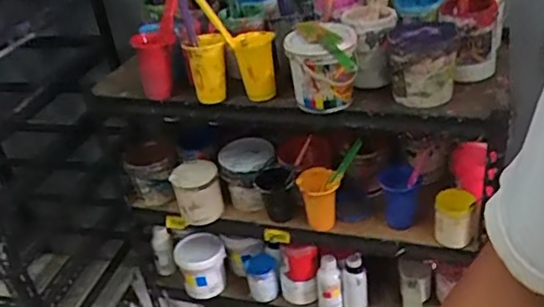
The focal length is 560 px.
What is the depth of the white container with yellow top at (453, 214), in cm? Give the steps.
Edge pixels: (456, 187), (456, 249)
Actual span ≈ 12.0 cm
Span in pixels = 249 − 187 = 62 px
Distance from the camera = focal length × actual span / span in pixels = 560 × 12.0 / 62 = 108.4 cm
